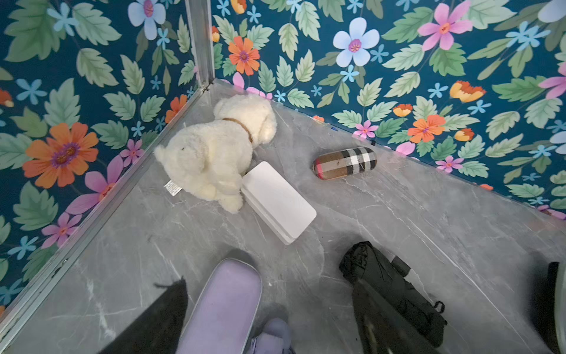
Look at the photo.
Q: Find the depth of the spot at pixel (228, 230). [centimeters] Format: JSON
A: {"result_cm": 36.5}
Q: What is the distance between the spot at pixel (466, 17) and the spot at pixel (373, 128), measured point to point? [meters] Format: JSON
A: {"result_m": 0.243}
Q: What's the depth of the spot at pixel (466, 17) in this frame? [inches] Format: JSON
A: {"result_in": 13.1}
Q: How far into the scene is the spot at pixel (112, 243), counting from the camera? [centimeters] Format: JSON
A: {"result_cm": 32.4}
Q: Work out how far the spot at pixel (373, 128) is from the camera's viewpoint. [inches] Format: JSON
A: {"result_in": 21.0}
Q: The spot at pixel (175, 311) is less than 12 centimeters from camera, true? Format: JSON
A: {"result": true}
